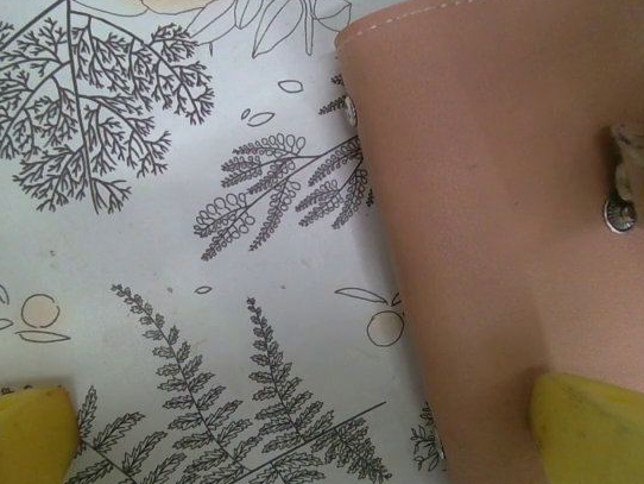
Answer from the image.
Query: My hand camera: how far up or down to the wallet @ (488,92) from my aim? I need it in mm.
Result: up: 57 millimeters
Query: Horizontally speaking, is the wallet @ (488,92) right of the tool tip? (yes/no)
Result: yes
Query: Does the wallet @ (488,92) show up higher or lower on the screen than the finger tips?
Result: higher
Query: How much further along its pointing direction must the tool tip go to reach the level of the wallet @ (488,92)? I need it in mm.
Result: about 25 millimeters
